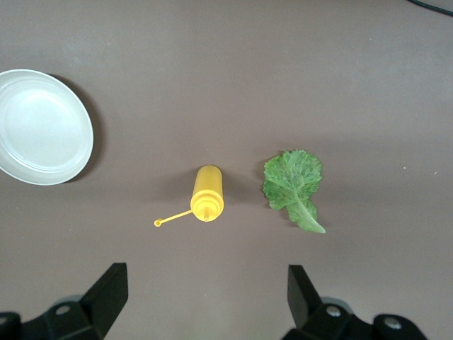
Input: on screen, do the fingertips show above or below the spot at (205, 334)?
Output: The fingertips appear above the spot at (205, 334) in the image.
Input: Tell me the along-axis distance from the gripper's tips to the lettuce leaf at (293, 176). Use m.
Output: It's 0.343 metres.
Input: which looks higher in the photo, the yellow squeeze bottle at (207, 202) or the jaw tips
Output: In the photo, the yellow squeeze bottle at (207, 202) appears higher than the jaw tips.
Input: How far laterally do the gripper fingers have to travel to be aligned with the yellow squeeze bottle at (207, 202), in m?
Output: 0.016 metres to the left or so.
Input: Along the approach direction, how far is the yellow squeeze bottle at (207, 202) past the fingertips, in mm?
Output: Approx. 210 millimetres.
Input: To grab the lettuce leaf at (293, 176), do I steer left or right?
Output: That's right.
